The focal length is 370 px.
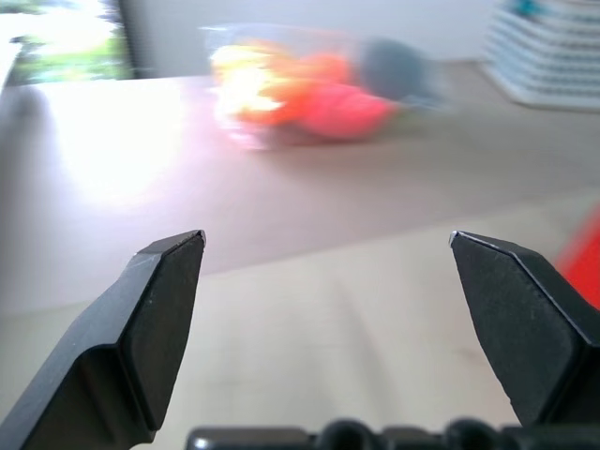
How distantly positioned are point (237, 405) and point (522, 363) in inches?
5.43

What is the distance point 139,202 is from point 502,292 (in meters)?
0.270

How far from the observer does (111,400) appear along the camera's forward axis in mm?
61

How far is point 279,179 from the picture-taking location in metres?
0.329

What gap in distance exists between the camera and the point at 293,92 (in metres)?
0.348

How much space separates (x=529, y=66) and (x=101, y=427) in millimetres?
658

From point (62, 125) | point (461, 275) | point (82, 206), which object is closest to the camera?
point (461, 275)

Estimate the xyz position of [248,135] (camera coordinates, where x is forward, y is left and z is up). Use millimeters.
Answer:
(376, 50, 92)

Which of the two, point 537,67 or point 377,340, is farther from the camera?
point 537,67

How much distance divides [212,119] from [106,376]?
1.202ft

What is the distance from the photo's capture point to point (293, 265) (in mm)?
253

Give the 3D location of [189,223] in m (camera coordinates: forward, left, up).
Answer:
(0.276, 0.080, 0.002)

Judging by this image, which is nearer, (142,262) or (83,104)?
(142,262)

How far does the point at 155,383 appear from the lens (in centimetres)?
6.8

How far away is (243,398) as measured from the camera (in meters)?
0.178

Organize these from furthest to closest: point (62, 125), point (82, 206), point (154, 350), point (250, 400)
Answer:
point (62, 125) → point (82, 206) → point (250, 400) → point (154, 350)

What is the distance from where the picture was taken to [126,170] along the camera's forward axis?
0.321 metres

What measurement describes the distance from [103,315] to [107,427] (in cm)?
1.8

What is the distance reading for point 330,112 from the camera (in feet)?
1.129

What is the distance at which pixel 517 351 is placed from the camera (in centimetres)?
7.4

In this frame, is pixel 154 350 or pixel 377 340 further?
pixel 377 340

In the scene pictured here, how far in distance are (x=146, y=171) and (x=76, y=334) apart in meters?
0.286

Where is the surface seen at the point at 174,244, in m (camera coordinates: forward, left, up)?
(0.087, 0.029, -0.004)
